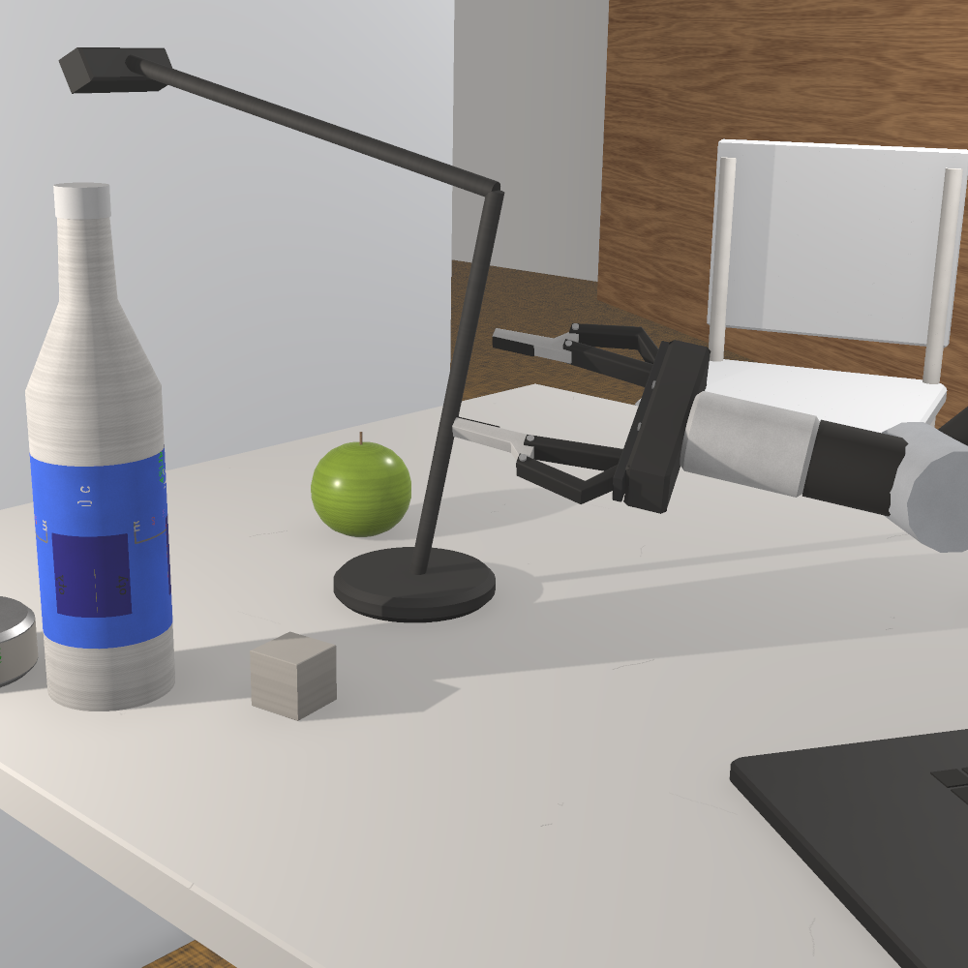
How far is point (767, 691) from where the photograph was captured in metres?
0.898

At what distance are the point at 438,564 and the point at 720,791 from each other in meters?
0.336

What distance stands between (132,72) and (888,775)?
0.710m

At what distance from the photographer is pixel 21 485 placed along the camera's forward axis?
1.394 meters

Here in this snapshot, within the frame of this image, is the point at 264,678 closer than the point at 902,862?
No

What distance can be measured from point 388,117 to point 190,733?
98.9cm

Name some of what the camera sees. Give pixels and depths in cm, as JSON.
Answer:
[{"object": "cube", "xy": [293, 676], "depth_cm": 84.0}]

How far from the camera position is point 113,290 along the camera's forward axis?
0.817 m

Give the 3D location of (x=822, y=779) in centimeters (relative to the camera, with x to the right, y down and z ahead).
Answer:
(17.8, 15.6, 76.5)

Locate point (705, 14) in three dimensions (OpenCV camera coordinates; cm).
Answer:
(75.9, -161.3, 498.9)

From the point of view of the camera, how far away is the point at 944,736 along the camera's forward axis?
0.817m

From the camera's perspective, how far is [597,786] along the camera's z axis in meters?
0.779

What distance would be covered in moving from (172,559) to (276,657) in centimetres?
29.0

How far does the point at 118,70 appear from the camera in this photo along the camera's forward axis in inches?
41.00

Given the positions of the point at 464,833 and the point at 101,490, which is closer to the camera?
the point at 464,833

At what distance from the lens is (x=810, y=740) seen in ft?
2.742

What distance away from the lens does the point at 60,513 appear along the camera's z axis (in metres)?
0.821

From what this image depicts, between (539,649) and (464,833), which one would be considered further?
(539,649)
